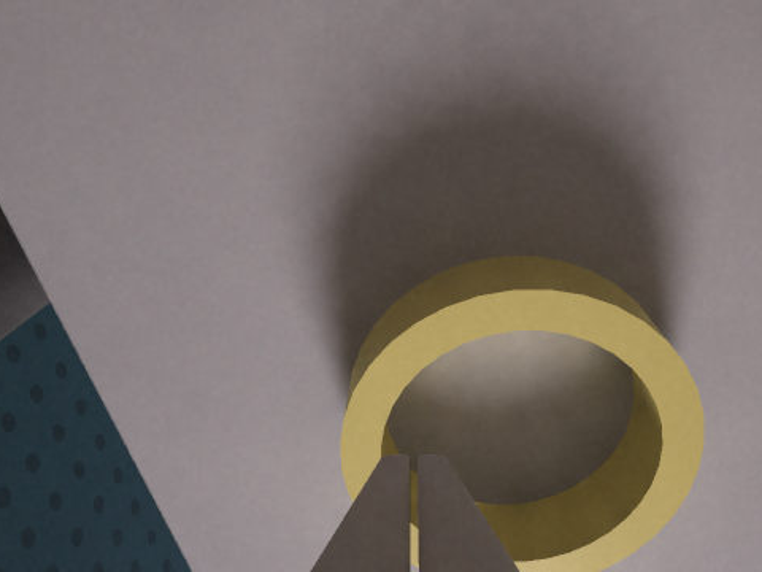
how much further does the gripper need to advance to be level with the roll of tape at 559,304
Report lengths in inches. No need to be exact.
Still 3 inches.
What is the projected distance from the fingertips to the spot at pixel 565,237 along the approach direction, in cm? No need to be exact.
Approximately 9 centimeters.
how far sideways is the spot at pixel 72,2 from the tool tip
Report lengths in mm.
Looks like 81 millimeters to the left.
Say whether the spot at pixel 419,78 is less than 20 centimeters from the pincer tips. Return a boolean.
True
